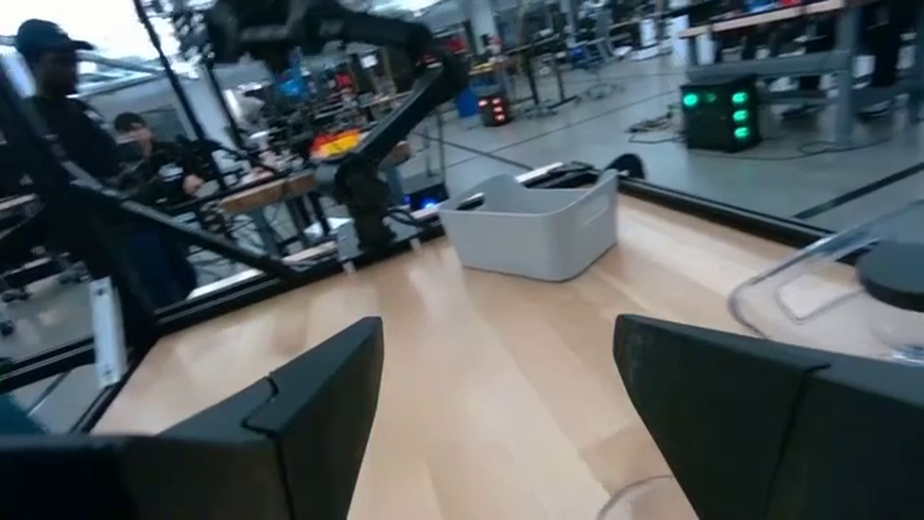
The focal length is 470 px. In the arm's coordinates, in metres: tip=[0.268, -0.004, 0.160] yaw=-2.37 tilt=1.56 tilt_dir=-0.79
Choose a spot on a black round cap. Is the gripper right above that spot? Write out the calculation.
Black round cap: pixel (890, 266)
Spot straight below the gripper: below the image
Gap right in the image ≈ 0.173 m
Gap up in the image ≈ 0.106 m
Image right, in the arm's axes = (cos(yaw), sin(yaw)) = (cos(-2.37), sin(-2.37)) = (-0.717, -0.697)
Image up, in the arm's axes = (-sin(yaw), cos(yaw)) = (0.697, -0.717)
Move = gap right × image right + gap up × image up = 0.173 × (-0.717, -0.697) + 0.106 × (0.697, -0.717) = (-0.050, -0.197) m
Target = tip + move = (0.268, -0.004) + (-0.050, -0.197) = (0.218, -0.201) m
Distance to move = √((-0.050)² + (-0.197)²) = 0.203 m
Lined up (within 0.02 m)? 0.203 ≥ 0.02, so no
